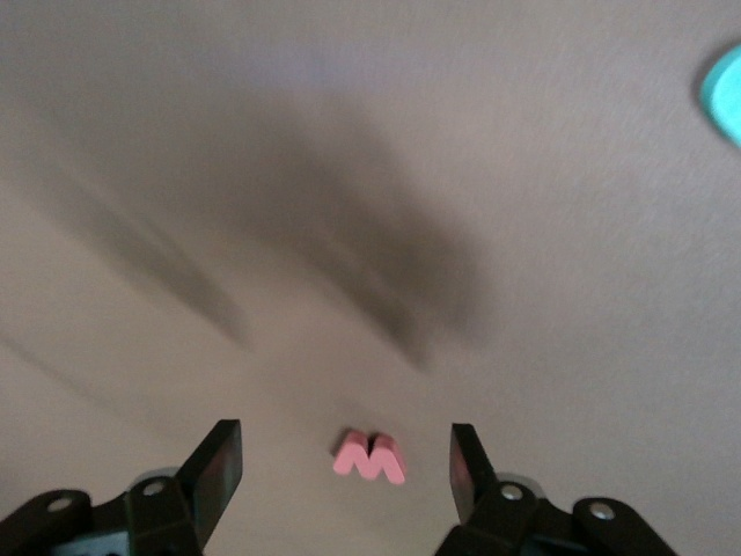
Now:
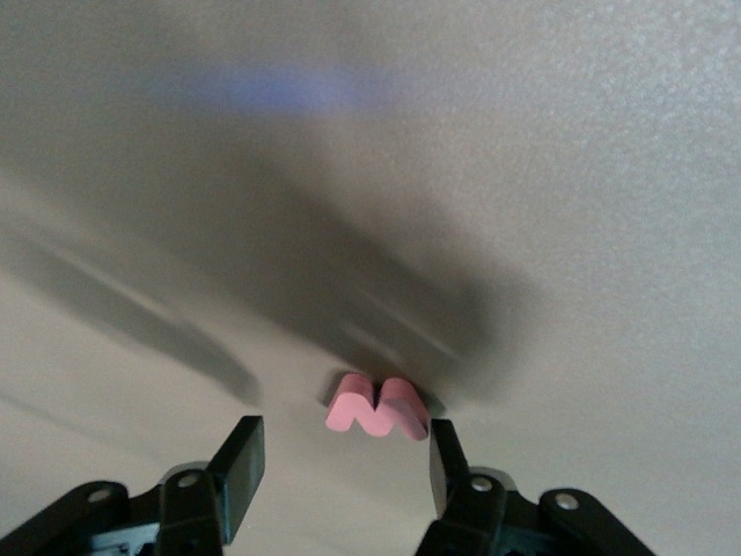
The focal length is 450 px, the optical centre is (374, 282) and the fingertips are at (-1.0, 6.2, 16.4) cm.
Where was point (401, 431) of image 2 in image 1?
[386, 475]
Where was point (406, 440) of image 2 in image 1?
[389, 484]
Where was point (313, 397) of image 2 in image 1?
[326, 450]
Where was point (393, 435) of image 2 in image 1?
[379, 480]
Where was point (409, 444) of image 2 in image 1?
[390, 487]
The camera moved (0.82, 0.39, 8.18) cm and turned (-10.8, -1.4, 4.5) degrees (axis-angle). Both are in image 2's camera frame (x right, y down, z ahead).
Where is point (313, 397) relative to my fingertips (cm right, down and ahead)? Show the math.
Match in image 1: (326, 450)
Lens distortion: small
With the camera's turn undone = (326, 450) rotated by (10.8, 1.4, -4.5) degrees = (349, 361)
Parallax in x = 349 − 313 = 36 px
Pixels from centre = 349 − 374 = -25 px
Depth = (focal length × move right − pixels from centre × move ahead) / parallax = (450 × 0.82 − (-25) × 8.18) / 36 = (369 − (-204.5)) / 36 = 573.5 / 36 = 15.9 cm
Right of the camera = (x − centre x) × depth / focal length = (313 − 374) × 15.9 / 450 = -2.2 cm
Down from the camera = (y − centre y) × depth / focal length = (397 − 282) × 15.9 / 450 = 4.1 cm
From the fingertips = (right, down, depth) − fingertips = (-2.2, 4.1, 15.9) − (-1.0, 6.2, 16.4) = (-1.2, -2.1, -0.5) cm
If I closed now, would that point be between the fingertips? no
